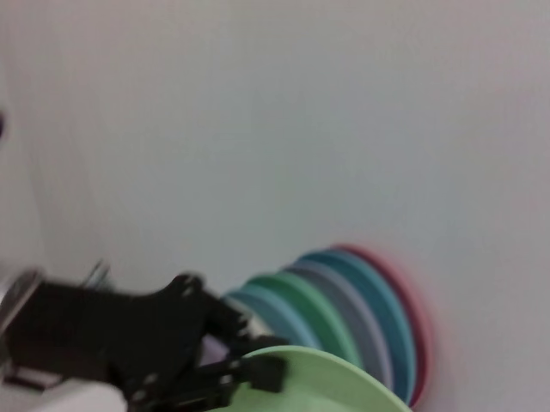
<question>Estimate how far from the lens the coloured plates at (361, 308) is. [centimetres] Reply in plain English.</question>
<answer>The camera is 47.4 centimeters from the coloured plates at (361, 308).</answer>
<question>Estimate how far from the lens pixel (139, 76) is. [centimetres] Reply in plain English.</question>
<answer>The camera is 70.5 centimeters from pixel (139, 76).</answer>
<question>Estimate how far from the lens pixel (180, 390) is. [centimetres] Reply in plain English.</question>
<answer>The camera is 31.7 centimeters from pixel (180, 390).</answer>
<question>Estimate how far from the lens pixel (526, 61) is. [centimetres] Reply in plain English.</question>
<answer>The camera is 40.2 centimeters from pixel (526, 61).</answer>
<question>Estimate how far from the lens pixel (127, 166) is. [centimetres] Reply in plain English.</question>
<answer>The camera is 80.1 centimeters from pixel (127, 166).</answer>
